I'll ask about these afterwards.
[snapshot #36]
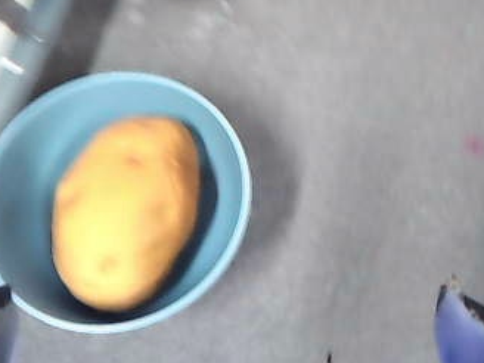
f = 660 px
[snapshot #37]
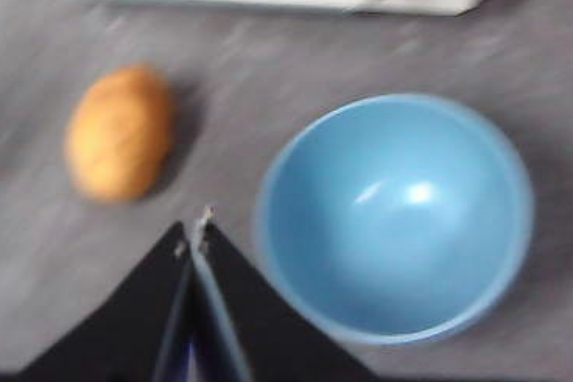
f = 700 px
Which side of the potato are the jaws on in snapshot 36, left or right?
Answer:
right
